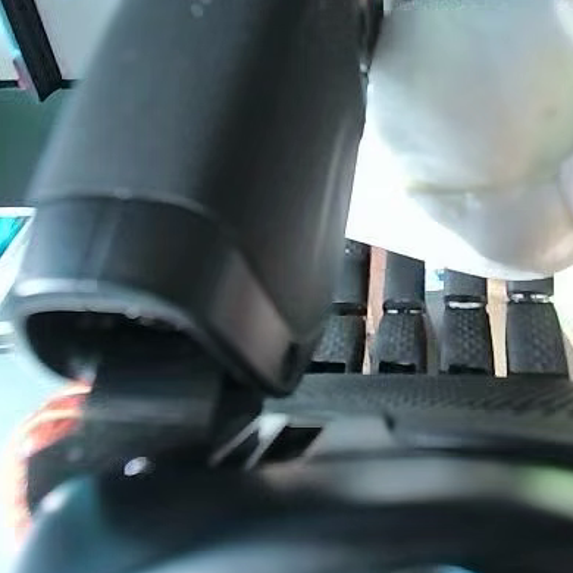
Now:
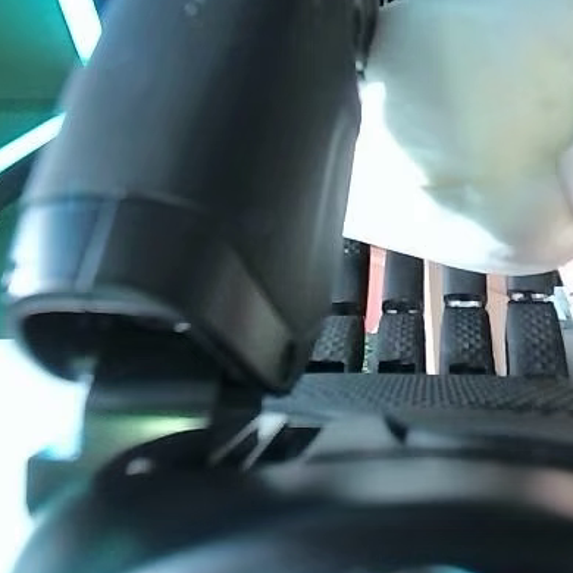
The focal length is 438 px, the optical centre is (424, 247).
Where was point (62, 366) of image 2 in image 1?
on the gripper
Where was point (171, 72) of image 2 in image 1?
moved
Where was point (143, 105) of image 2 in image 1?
moved
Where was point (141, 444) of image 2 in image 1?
moved
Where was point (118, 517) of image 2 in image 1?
on the gripper
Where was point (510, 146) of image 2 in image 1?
moved
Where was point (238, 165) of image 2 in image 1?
on the gripper
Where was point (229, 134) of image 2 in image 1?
on the gripper
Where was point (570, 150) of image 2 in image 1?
moved
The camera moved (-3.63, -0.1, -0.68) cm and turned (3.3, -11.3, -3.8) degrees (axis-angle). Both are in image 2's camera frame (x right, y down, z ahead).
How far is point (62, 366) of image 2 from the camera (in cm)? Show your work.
Same point in image 1: it moves with the camera, so can't triangulate
Depth ≈ 5.1 cm
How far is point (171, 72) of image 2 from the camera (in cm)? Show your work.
Same point in image 1: it moved, so can't triangulate
Depth ≈ 5.1 cm
